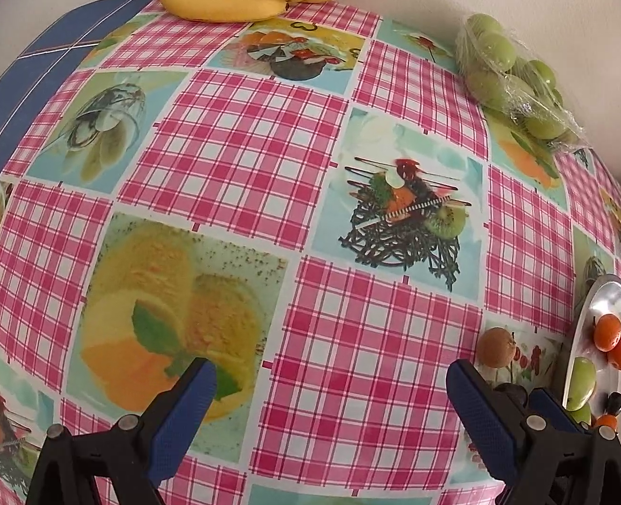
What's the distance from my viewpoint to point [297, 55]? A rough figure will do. Roughly 21 cm.
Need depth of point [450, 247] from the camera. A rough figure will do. Roughly 18 cm.
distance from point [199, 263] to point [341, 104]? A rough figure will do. Roughly 15 cm.
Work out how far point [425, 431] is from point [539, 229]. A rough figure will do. Roughly 19 cm.
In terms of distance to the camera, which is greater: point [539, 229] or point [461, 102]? Point [461, 102].
